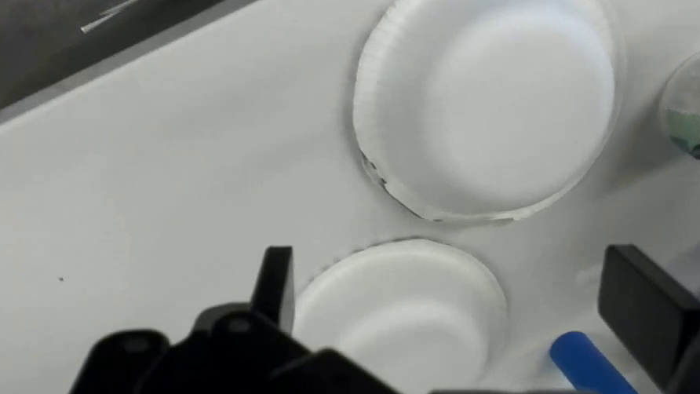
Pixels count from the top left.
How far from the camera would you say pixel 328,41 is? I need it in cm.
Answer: 28.6 centimeters
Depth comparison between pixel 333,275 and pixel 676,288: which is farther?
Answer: Pixel 333,275
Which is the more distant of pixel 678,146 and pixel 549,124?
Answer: Pixel 678,146
